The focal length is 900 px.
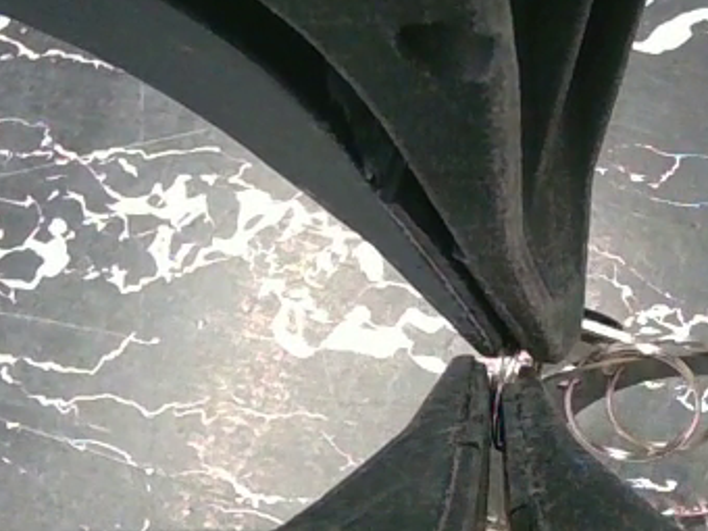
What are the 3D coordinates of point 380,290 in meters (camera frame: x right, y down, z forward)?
(0.011, 0.009, 0.327)

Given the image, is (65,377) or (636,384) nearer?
(636,384)

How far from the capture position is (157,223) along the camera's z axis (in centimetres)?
36.7

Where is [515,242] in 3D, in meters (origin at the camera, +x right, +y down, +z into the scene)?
(0.019, -0.003, 0.105)

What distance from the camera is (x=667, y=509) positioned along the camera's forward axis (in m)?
0.269

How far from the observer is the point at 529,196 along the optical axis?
110 mm

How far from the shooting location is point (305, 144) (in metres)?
0.095

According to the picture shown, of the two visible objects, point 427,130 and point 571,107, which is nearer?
point 427,130

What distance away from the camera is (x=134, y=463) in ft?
1.079

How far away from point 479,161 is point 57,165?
332 mm

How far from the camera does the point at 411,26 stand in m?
0.072

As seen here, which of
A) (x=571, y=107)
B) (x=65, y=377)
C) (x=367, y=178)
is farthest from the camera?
(x=65, y=377)

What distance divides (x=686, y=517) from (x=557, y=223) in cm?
18.4

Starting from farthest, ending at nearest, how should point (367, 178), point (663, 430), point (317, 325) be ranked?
point (317, 325)
point (663, 430)
point (367, 178)

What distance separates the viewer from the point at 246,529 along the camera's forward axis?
307mm

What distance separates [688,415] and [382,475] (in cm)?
21.4

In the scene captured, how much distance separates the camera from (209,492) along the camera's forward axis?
1.038ft

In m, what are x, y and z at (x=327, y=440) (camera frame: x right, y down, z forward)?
(-0.007, 0.059, 0.311)

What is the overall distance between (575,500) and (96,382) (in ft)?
0.945

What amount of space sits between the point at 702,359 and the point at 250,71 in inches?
9.46

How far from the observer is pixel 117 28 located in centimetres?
7.8

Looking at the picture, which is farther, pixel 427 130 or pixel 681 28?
pixel 681 28

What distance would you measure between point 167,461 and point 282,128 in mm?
253
